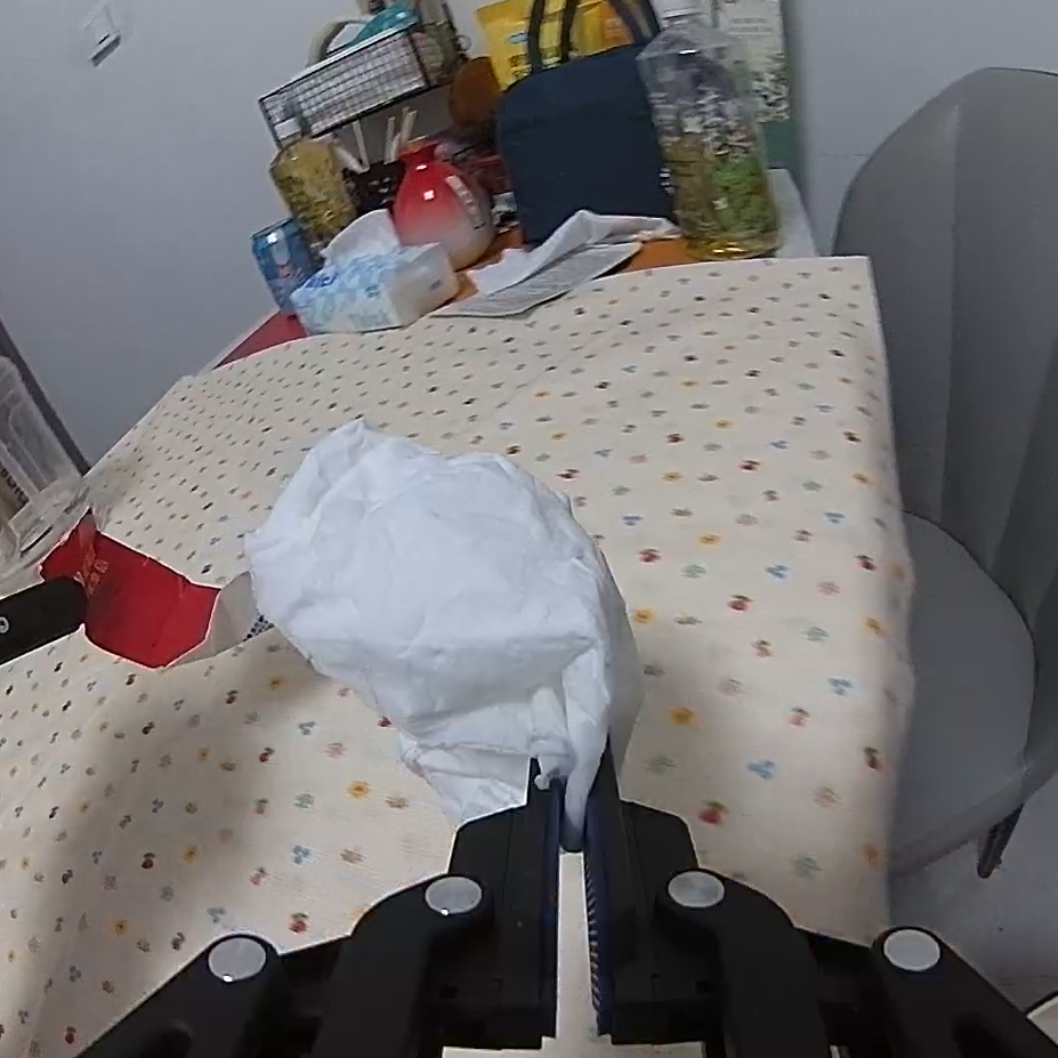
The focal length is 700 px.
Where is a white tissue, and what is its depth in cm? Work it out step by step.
Location: (449, 589)
Endpoints: (372, 705), (574, 519)
Size in pixels = sqrt((574 - 372)^2 + (705 - 519)^2) = 275 px
True size: about 4.9 cm
Distance = focal length * true size / size in pixels = 700 * 4.9 / 275 = 12.5 cm
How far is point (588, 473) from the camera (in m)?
0.346
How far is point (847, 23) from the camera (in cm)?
62.7
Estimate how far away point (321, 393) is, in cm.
52.8
